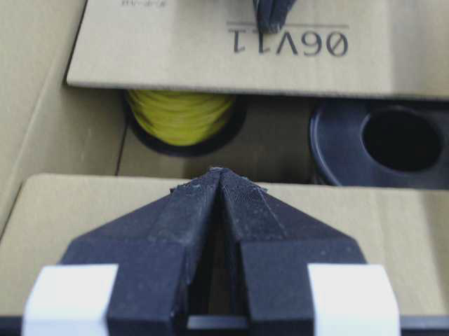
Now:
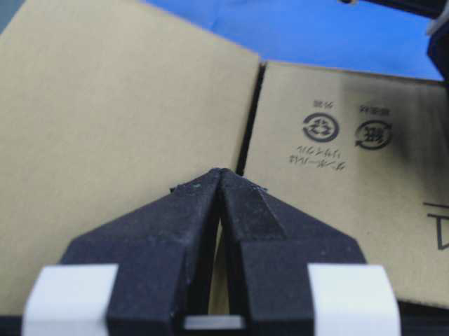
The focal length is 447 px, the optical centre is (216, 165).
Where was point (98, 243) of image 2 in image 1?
on the gripper
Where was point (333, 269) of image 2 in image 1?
on the gripper
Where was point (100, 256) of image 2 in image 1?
on the gripper
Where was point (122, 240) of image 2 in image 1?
on the gripper
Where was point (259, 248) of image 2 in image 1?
on the gripper
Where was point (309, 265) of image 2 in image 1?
on the gripper
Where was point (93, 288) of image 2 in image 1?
on the gripper
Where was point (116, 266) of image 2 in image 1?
on the gripper
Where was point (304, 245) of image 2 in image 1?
on the gripper
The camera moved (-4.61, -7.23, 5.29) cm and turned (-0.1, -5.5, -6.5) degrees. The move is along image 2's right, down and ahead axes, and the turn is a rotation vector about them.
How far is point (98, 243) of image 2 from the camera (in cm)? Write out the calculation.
In image 1: it moves with the camera, so can't triangulate
Depth by eye ~ 7.6 cm
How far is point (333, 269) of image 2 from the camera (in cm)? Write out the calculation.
In image 1: it moves with the camera, so can't triangulate
Depth by eye ~ 7.1 cm
